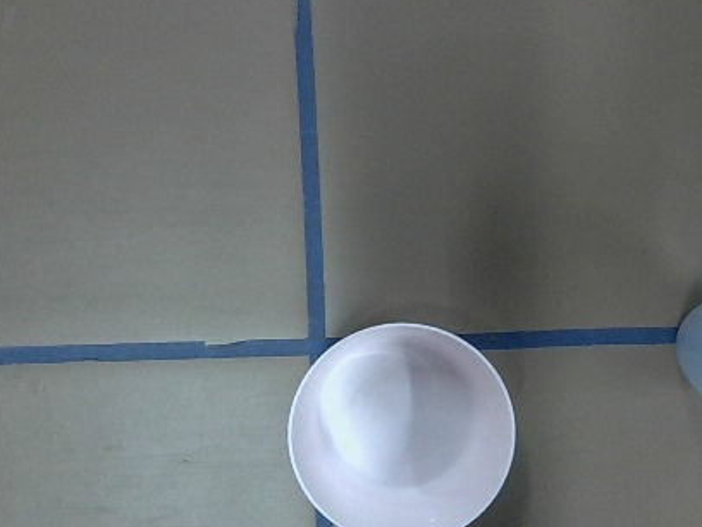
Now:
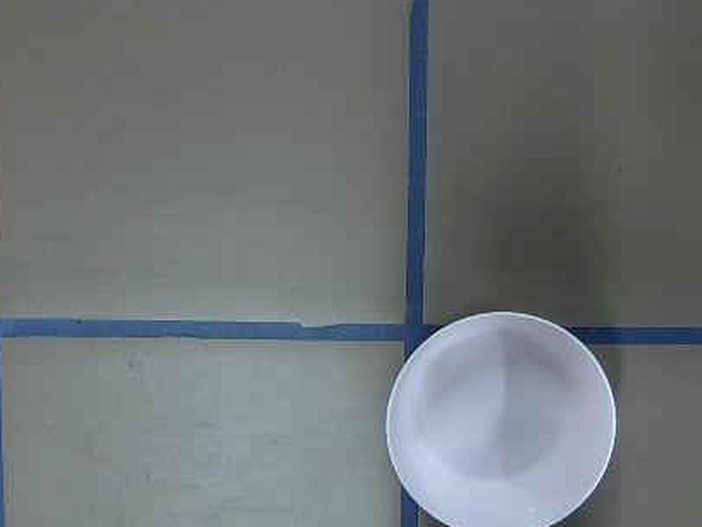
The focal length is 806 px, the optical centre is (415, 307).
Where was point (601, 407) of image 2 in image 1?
[501, 412]
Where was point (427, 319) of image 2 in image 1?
[330, 332]
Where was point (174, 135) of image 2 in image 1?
[66, 160]
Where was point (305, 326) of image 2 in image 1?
[209, 344]
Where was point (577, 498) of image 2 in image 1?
[483, 502]
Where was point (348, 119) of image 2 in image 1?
[240, 138]
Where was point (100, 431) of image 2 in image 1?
[8, 459]
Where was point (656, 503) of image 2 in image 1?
[566, 502]
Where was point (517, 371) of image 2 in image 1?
[421, 379]
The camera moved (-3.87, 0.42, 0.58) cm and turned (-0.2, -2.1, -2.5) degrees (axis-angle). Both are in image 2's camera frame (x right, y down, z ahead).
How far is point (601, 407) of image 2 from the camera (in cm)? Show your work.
Same point in image 1: (501, 412)
Lens distortion: small
With the camera's turn undone = (501, 412) rotated by (0.2, 2.1, 2.5) degrees = (526, 414)
Shift in x = 526 - 601 = -75 px
Pixels from centre = 526 - 415 = 111 px
Depth = (focal length * move right - pixels from centre * move ahead) / shift = (806 * (-3.87) - 111 * 0.58) / (-75) = (-3119.22 - 64.38) / (-75) = -3183.6 / (-75) = 42.4 cm
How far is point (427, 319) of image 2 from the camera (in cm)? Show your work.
Same point in image 1: (330, 332)
Lens distortion: small
With the camera's turn undone = (330, 332) rotated by (0.2, 2.1, 2.5) degrees = (359, 326)
Shift in x = 359 - 427 = -68 px
Pixels from centre = 359 - 415 = -56 px
Depth = (focal length * move right - pixels from centre * move ahead) / shift = (806 * (-3.87) - (-56) * 0.58) / (-68) = (-3119.22 - (-32.48)) / (-68) = -3086.74 / (-68) = 45.4 cm
